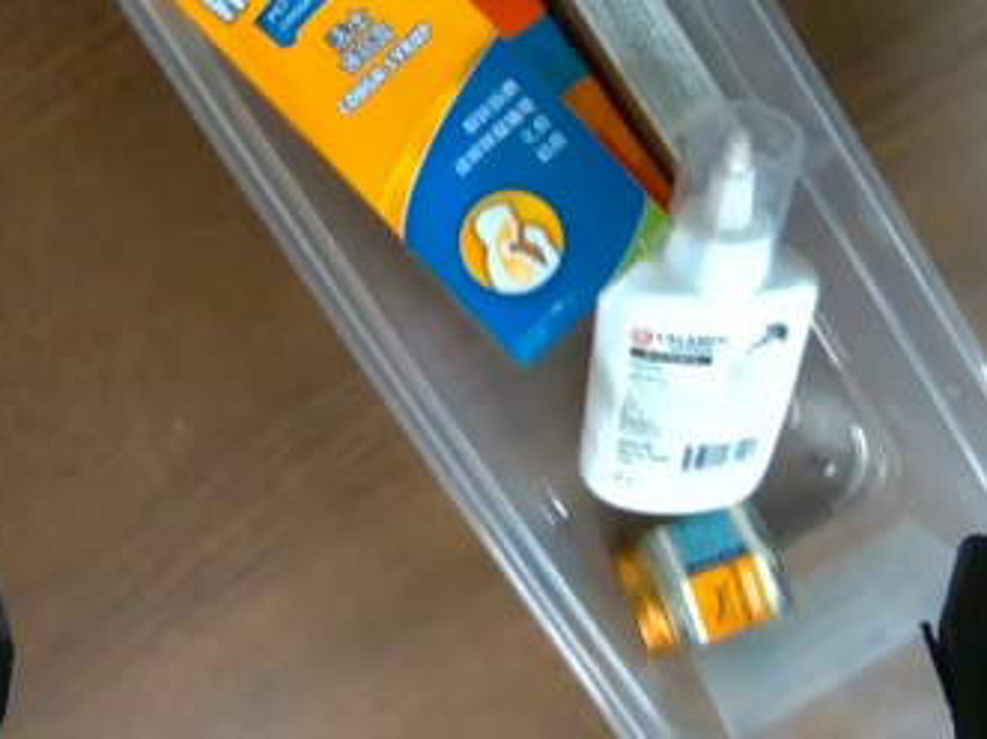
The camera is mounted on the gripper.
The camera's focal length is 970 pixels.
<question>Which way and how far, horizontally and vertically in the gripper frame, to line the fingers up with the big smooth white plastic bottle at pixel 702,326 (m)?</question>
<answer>right 0.061m and down 0.064m</answer>
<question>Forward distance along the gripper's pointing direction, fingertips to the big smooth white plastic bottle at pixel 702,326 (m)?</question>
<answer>0.162m</answer>
